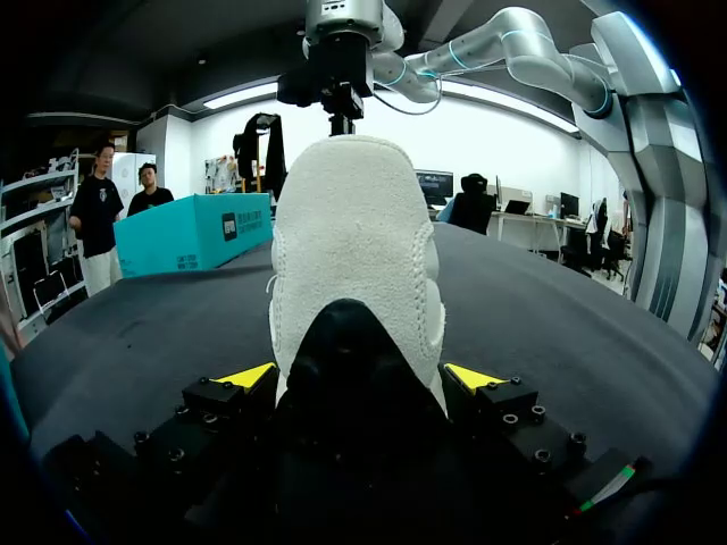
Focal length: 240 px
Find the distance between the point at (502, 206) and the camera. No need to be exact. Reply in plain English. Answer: The point at (502, 206) sits about 2912 millimetres away.
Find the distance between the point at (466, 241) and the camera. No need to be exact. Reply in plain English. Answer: The point at (466, 241) sits about 561 millimetres away.
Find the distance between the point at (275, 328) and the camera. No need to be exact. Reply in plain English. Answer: The point at (275, 328) sits about 80 millimetres away.
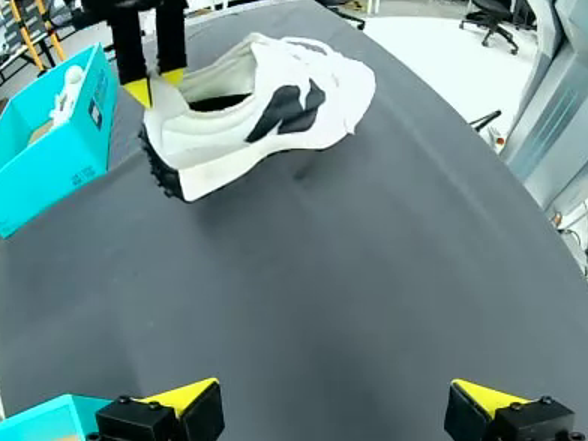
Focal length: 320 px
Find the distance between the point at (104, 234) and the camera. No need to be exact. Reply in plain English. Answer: The point at (104, 234) sits about 436 millimetres away.
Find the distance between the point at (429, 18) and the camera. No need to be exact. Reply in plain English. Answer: The point at (429, 18) sits about 2579 millimetres away.
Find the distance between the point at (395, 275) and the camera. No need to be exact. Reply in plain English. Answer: The point at (395, 275) sits about 374 millimetres away.
